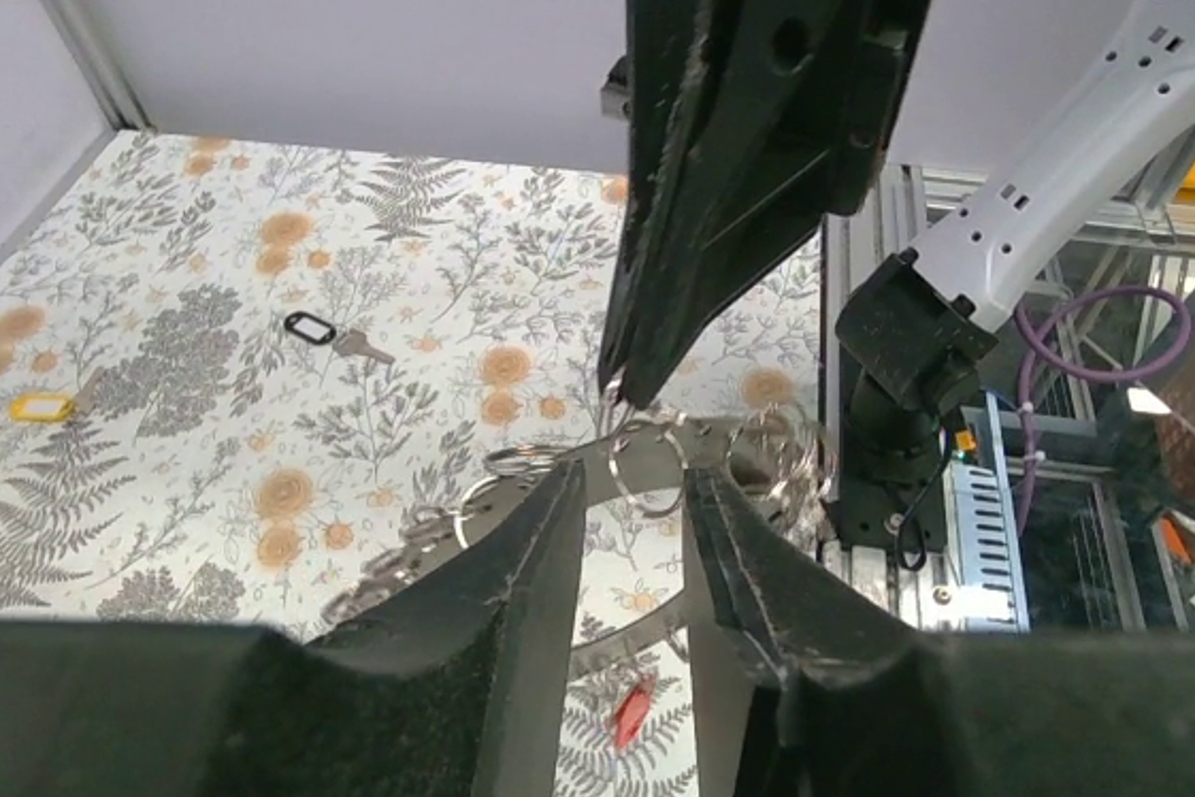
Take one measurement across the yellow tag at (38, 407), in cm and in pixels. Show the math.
Real span ≈ 4.7 cm
Edges: (11, 407), (73, 407)
Span in pixels = 73 − 11 = 62 px
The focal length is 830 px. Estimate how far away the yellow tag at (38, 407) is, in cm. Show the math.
Depth = focal length × real span / span in pixels = 830 × 4.7 / 62 = 62.9 cm
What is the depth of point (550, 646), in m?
0.10
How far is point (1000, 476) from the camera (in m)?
0.59
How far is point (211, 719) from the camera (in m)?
0.03
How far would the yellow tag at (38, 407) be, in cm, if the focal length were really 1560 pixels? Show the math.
Depth = focal length × real span / span in pixels = 1560 × 4.7 / 62 = 118.3 cm
